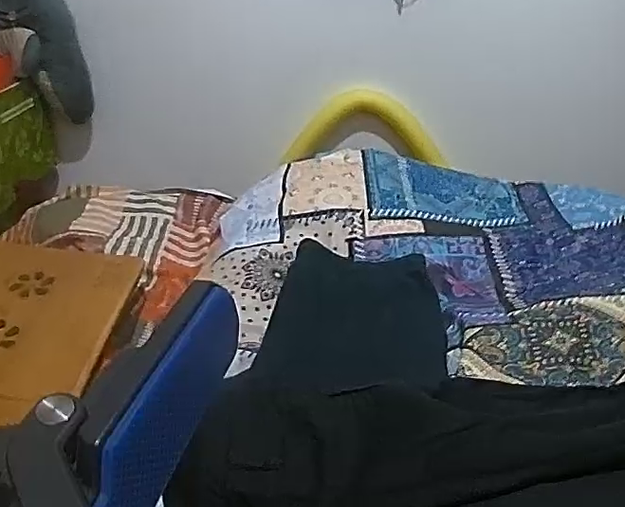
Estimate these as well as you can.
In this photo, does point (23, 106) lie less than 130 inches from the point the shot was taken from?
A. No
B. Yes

B.

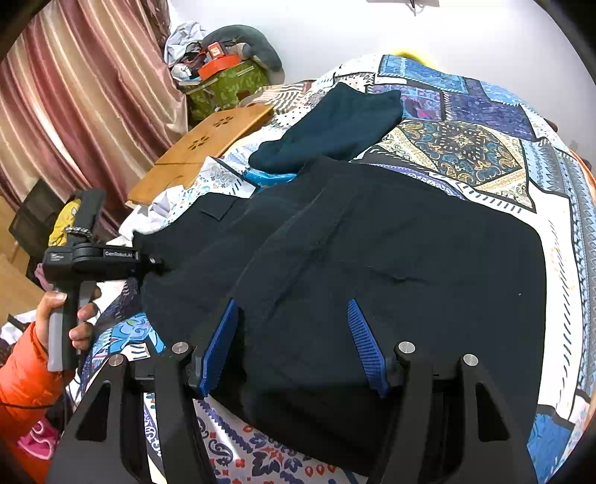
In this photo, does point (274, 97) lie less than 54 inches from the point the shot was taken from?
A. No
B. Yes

B.

